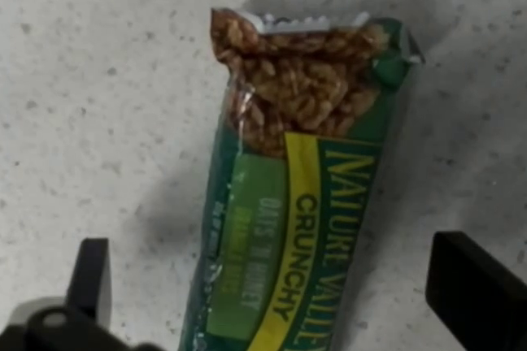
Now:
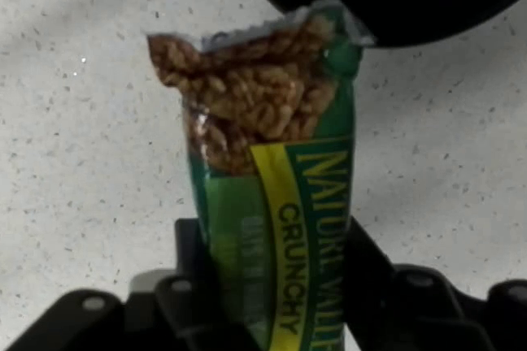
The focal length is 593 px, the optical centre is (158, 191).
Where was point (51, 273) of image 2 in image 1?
out of view
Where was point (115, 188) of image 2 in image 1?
out of view
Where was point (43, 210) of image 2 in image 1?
out of view
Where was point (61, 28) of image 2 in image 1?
out of view
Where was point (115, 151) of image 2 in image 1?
out of view
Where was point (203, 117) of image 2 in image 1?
moved
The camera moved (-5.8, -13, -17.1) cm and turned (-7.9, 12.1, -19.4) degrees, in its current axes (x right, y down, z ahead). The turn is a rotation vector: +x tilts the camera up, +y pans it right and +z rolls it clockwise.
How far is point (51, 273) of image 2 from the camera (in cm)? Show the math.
Match in image 1: out of view, so can't triangulate
Depth by eye ≈ 30.7 cm
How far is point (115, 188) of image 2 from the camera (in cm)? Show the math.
Match in image 1: out of view, so can't triangulate
Depth by eye ≈ 28.7 cm
